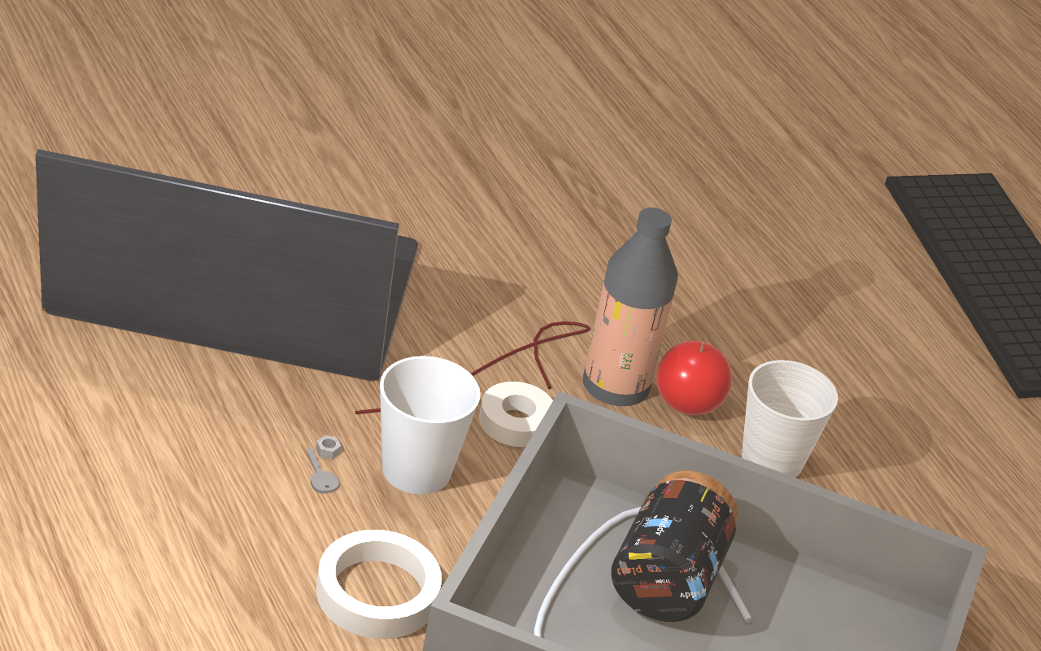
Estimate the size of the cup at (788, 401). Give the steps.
Actual size ≈ 10.2 cm
Edges: (765, 466), (802, 364)
Apparent size = √((802 - 765)² + (466 - 364)²) = 109 px
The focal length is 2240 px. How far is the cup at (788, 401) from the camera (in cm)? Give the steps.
Distance from the camera = focal length × actual size / apparent size = 2240 × 10.2 / 109 = 209.6 cm
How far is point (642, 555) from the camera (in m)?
1.864
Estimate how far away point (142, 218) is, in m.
1.986
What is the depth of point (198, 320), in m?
2.073
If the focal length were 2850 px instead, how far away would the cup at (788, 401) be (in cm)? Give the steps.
Distance from the camera = focal length × actual size / apparent size = 2850 × 10.2 / 109 = 266.7 cm
